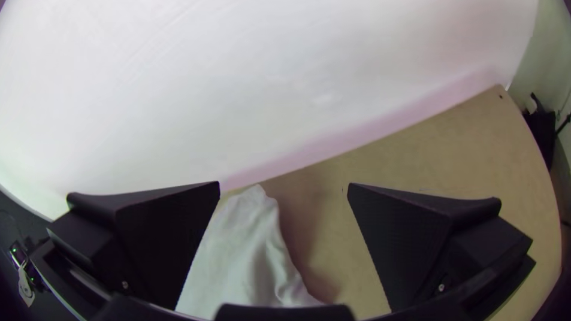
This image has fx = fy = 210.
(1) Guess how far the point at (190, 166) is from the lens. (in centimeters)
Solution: 24.5 cm.
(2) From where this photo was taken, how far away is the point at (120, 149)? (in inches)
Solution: Around 7.9 in.
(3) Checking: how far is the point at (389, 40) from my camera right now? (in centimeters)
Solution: The depth is 14.0 cm.
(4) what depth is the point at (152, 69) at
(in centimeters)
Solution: Its depth is about 13.6 cm.
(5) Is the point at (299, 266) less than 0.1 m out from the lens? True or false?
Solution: False.
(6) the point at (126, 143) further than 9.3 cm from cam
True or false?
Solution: True.
